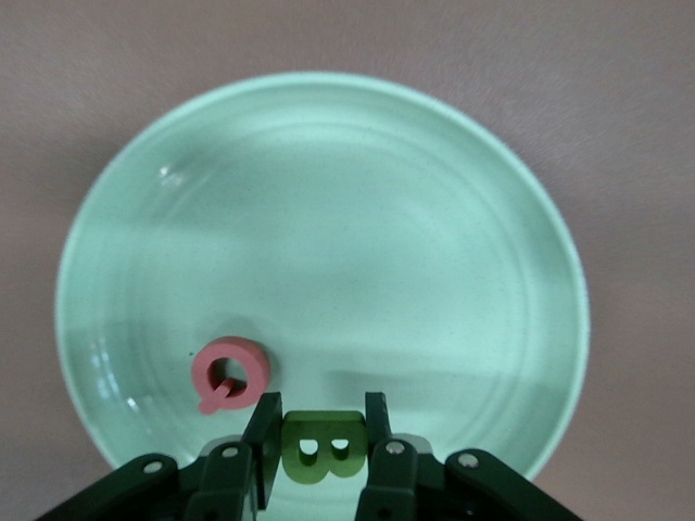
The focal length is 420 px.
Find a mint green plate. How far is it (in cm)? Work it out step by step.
Position in the image: (433, 218)
Endpoints: (61, 265), (584, 280)
Apparent size = √((584 - 61)² + (280 - 265)²) = 523 px
True size ≈ 18.6 cm
Distance from the camera = focal length · true size / apparent size = 420 · 18.6 / 523 = 14.9 cm
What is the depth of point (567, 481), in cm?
19.4
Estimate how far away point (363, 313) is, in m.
0.175
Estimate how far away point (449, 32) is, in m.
0.152
